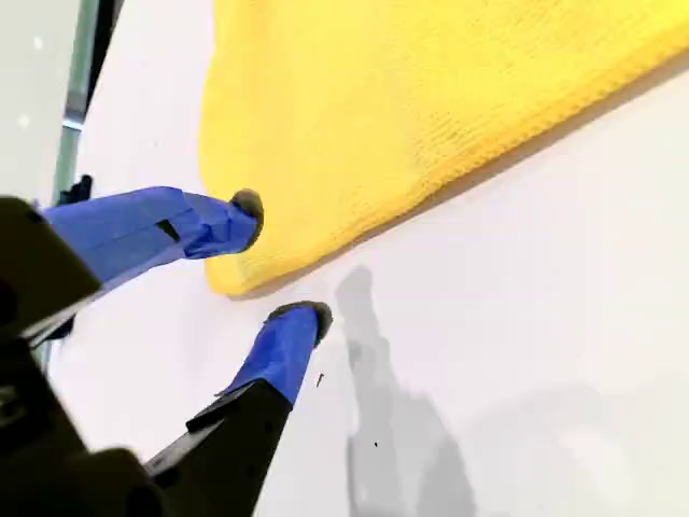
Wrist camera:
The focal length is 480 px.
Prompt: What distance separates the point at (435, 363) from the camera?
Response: 133 mm

